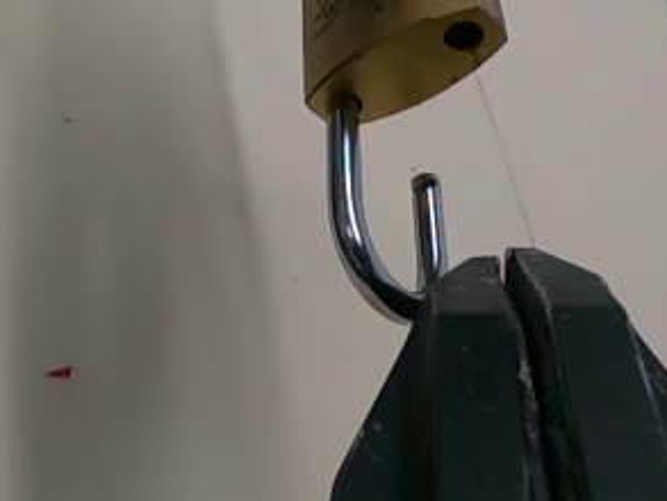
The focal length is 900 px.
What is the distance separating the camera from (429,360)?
7.2 centimetres

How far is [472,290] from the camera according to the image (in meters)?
0.081

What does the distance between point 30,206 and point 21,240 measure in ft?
0.041

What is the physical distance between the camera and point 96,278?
0.825ft

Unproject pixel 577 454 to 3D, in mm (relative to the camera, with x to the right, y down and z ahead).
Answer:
(18, 15, 65)

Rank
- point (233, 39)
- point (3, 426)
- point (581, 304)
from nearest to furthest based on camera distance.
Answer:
point (581, 304) → point (3, 426) → point (233, 39)

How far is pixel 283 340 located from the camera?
28.2cm

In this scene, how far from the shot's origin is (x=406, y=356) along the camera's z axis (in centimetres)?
7.7

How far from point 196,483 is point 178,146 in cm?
11.5

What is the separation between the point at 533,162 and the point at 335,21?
335 mm

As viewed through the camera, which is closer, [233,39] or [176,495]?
[176,495]

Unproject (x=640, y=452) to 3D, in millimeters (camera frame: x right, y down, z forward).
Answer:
(22, 15, 65)

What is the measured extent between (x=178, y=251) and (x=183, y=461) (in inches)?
2.63

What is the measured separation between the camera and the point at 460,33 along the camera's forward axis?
12.3 cm

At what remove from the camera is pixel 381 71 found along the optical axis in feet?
0.416

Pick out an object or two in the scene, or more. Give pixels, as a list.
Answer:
- silver shackle (349, 208)

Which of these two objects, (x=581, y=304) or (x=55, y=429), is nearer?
(x=581, y=304)

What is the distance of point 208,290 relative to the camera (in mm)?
274
